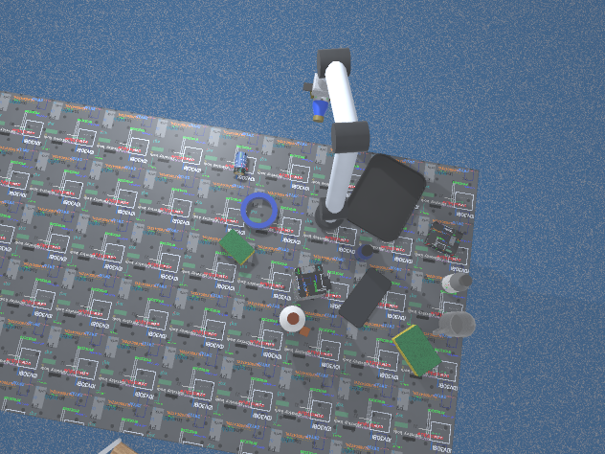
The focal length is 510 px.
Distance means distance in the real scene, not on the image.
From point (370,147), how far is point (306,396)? About 1.16 m.
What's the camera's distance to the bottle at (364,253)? About 1.36 m.
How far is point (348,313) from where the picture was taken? About 1.40 m.
